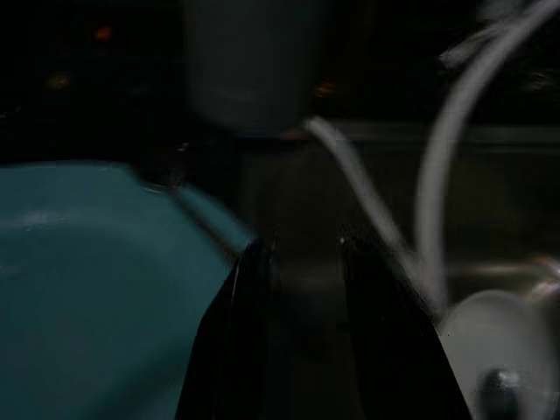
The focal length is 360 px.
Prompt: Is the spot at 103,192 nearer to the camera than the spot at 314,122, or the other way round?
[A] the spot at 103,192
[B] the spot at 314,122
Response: [A] the spot at 103,192

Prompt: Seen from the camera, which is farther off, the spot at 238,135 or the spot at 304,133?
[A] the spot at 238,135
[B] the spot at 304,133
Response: [B] the spot at 304,133

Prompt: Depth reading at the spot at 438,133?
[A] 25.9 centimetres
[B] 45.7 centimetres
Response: [A] 25.9 centimetres

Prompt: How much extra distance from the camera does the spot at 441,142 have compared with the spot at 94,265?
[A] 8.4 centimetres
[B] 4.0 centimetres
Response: [A] 8.4 centimetres

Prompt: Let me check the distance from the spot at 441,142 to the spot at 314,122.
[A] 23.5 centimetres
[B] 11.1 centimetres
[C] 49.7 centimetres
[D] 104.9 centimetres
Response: [B] 11.1 centimetres

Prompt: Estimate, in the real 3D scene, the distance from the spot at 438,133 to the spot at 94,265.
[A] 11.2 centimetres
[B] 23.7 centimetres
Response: [B] 23.7 centimetres

